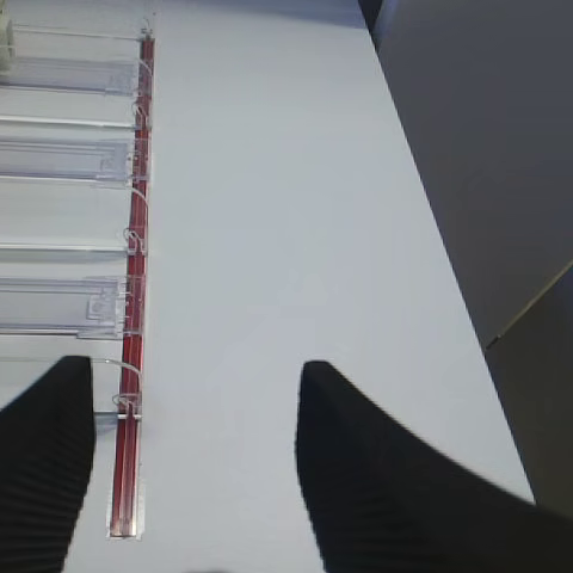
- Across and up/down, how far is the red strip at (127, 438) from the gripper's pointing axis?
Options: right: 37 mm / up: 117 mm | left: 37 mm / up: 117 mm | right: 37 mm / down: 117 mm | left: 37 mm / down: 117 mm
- left: 37 mm / down: 117 mm
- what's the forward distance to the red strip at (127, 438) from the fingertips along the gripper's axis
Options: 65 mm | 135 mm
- 135 mm
